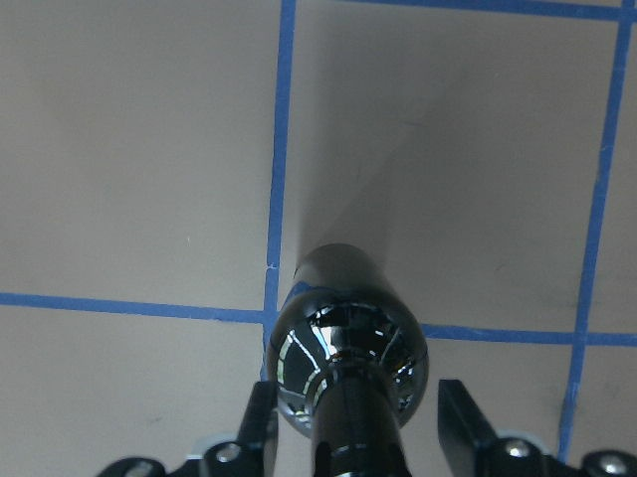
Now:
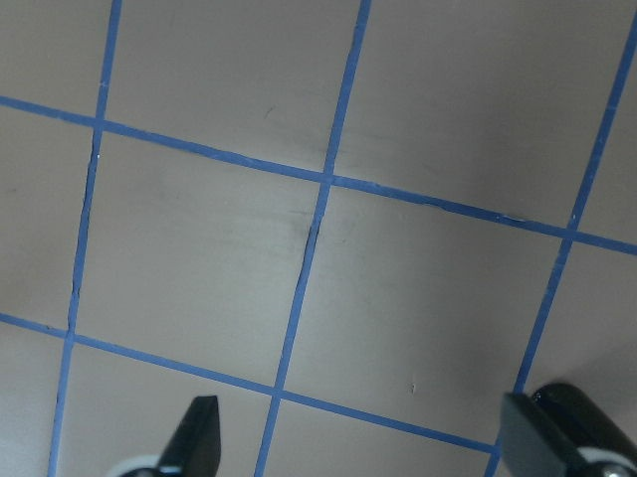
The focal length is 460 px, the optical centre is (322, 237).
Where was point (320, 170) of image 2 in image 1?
[571, 329]
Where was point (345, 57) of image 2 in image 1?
[591, 189]
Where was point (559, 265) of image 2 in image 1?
out of view
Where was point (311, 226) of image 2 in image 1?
[564, 398]
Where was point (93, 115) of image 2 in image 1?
[260, 308]
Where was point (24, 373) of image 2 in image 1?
out of view
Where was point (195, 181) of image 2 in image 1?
hidden
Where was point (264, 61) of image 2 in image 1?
[487, 208]
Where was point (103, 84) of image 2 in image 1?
[271, 268]
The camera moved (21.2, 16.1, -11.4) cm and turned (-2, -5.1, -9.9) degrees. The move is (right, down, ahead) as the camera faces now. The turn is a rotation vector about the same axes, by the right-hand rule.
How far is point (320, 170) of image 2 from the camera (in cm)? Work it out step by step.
Match in image 1: (571, 329)
Lens distortion: small
Without the rotation = (571, 329) rotated by (2, 5.1, 9.9) degrees = (605, 364)
Disparity in x = 605 − 320 = 285 px
Pixels from centre = 605 − 322 = 283 px
Depth = (focal length × move right − pixels from centre × move ahead) / disparity = (460 × 21.2 − 283 × (-11.4)) / 285 = (9752 − (-3226.2)) / 285 = 12978.2 / 285 = 45.5 cm
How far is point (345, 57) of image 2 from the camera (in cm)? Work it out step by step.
Match in image 1: (591, 189)
Lens distortion: small
Without the rotation = (591, 189) rotated by (2, 5.1, 9.9) degrees = (656, 223)
Disparity in x = 656 − 345 = 311 px
Pixels from centre = 656 − 322 = 334 px
Depth = (focal length × move right − pixels from centre × move ahead) / disparity = (460 × 21.2 − 334 × (-11.4)) / 311 = (9752 − (-3807.6)) / 311 = 13559.6 / 311 = 43.6 cm
